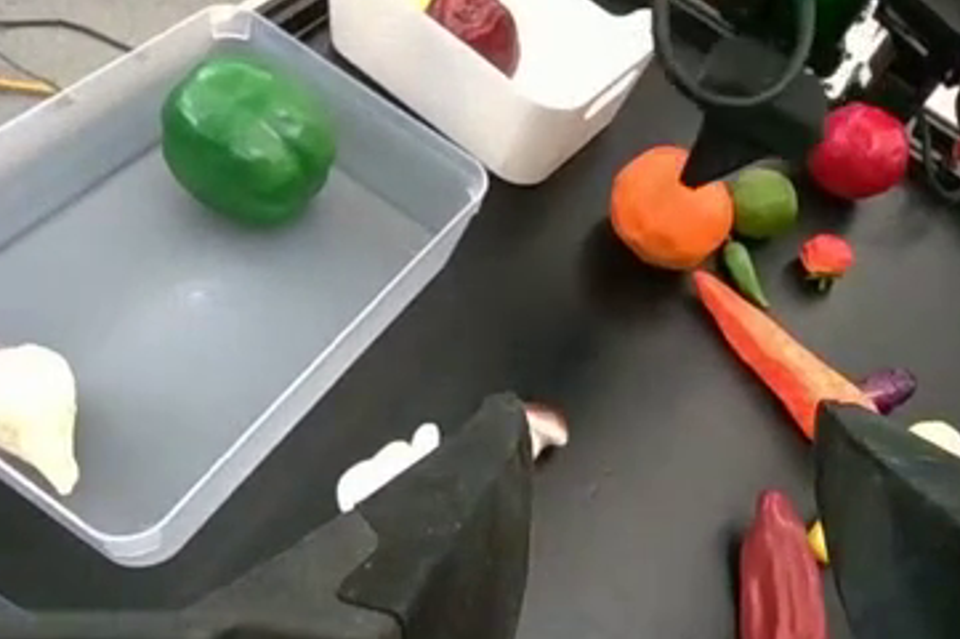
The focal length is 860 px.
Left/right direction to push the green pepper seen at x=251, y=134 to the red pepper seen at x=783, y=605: right.
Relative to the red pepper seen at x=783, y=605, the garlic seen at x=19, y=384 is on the left in the image.
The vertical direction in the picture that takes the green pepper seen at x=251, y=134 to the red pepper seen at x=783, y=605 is down.
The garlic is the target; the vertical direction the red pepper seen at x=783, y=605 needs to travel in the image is up.
